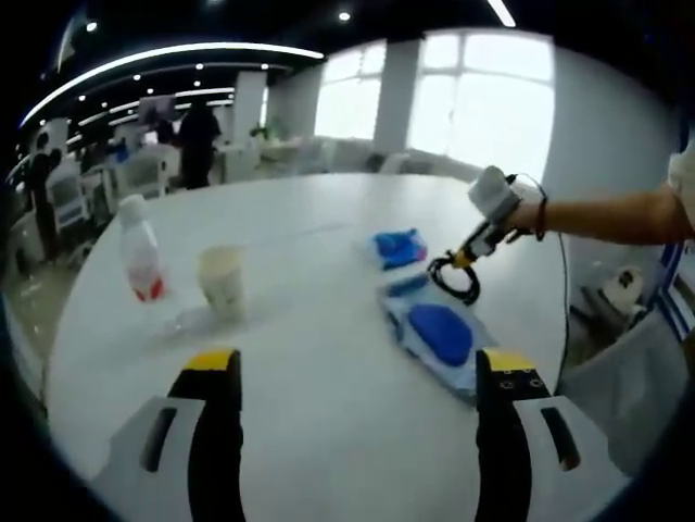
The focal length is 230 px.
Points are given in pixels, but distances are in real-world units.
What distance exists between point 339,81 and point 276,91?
9.229ft

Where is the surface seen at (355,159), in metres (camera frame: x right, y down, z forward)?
(-0.017, -1.083, 2.465)

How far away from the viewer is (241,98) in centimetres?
382.7

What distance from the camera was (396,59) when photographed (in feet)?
7.506

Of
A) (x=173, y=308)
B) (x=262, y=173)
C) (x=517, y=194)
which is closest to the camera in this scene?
(x=173, y=308)

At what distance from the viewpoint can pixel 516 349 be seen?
0.266m

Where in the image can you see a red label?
(155,289)

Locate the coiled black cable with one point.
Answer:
(456, 277)

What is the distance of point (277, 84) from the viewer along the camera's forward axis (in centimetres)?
476.2

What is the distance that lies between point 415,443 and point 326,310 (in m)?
0.208

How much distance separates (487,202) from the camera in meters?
0.315

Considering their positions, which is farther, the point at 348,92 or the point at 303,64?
the point at 303,64

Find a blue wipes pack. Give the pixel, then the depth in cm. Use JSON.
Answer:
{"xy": [397, 248], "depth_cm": 46.7}

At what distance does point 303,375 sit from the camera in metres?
0.218

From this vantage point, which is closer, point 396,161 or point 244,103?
point 396,161

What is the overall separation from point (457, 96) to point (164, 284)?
2.873 meters

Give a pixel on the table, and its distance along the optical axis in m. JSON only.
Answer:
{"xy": [315, 392], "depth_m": 0.203}

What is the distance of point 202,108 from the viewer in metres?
1.598

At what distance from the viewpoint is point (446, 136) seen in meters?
2.258

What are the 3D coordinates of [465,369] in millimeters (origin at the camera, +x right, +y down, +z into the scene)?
(133, 140, 237)

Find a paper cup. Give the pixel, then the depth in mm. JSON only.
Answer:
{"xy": [223, 282], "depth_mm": 231}
